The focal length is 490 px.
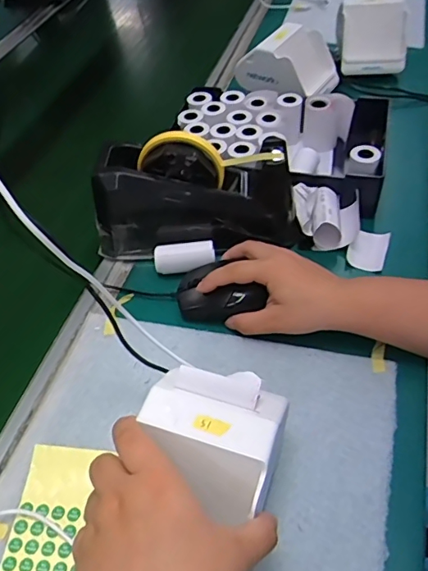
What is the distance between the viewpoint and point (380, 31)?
0.73 meters

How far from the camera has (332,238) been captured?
508 mm

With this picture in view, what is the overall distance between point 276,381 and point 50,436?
195mm

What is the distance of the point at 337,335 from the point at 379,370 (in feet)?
0.15

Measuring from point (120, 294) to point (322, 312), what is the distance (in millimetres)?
207

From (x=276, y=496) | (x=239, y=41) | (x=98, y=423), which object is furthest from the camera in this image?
(x=239, y=41)

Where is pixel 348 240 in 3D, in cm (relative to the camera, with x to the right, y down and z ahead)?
(13.9, -4.6, 50.9)

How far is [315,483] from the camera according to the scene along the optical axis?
367 mm

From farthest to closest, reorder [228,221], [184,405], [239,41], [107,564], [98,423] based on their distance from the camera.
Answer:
[239,41]
[228,221]
[98,423]
[184,405]
[107,564]

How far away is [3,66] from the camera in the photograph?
1083mm

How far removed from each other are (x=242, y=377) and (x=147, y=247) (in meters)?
0.24

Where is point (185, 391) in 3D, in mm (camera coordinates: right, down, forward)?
(-19, 71, 327)

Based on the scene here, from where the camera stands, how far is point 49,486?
1.231ft

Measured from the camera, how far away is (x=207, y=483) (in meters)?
0.31

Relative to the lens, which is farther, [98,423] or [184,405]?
[98,423]

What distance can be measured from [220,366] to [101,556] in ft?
0.69

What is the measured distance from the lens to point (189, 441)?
0.31 m

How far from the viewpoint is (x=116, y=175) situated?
47.8cm

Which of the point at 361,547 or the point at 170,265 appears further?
the point at 170,265

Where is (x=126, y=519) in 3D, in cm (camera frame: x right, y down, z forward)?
(-4.5, 12.1, 25.3)

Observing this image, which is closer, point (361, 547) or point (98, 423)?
point (361, 547)

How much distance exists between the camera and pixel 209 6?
1.45 metres

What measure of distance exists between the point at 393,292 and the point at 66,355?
300 millimetres
